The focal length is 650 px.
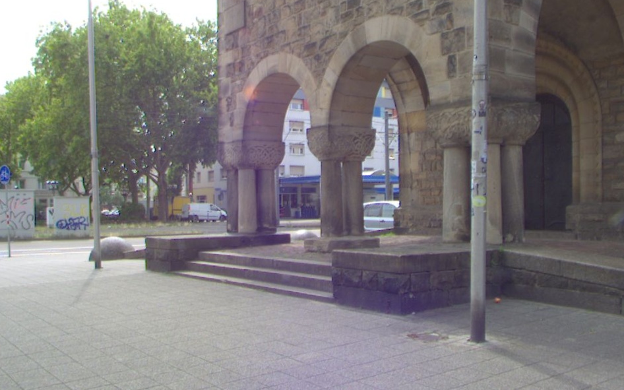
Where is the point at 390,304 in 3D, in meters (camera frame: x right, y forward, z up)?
(0.89, 7.45, -1.20)

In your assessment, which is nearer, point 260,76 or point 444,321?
point 444,321

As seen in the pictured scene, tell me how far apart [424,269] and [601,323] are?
73.3 inches

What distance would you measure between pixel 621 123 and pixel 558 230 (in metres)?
2.95

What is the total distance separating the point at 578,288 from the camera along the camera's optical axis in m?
7.54

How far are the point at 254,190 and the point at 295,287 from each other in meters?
4.43

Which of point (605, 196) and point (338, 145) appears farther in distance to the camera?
point (605, 196)

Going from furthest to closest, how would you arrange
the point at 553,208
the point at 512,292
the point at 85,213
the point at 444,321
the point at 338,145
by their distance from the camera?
the point at 85,213 → the point at 553,208 → the point at 338,145 → the point at 512,292 → the point at 444,321

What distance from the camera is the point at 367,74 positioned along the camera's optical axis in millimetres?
11063

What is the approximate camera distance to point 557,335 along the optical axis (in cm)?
636

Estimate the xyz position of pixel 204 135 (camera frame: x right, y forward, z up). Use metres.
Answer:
(-9.83, 58.03, 5.15)

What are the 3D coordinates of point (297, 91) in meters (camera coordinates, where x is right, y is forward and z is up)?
(-0.32, 13.34, 2.04)

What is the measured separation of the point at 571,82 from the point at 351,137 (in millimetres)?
5256

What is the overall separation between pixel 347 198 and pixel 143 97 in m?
52.0

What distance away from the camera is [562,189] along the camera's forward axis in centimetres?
1474

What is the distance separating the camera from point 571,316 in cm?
723

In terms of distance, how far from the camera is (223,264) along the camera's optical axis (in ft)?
37.8

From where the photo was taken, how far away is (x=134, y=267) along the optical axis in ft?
44.3

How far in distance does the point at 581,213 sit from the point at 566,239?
0.59 m

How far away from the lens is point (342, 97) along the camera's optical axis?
437 inches

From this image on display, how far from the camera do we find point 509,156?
29.4ft

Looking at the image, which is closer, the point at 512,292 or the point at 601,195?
the point at 512,292

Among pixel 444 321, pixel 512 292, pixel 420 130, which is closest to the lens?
pixel 444 321
